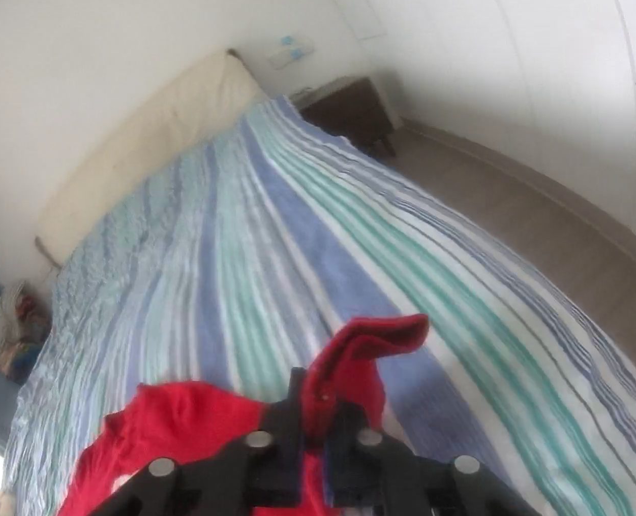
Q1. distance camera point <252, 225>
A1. 63.5 centimeters

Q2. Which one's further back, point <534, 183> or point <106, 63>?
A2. point <106, 63>

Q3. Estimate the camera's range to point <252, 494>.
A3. 5.9 centimeters

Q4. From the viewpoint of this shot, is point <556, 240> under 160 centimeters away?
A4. yes

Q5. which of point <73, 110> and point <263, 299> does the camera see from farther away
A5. point <73, 110>

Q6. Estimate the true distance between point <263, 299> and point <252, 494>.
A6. 38.0 centimeters

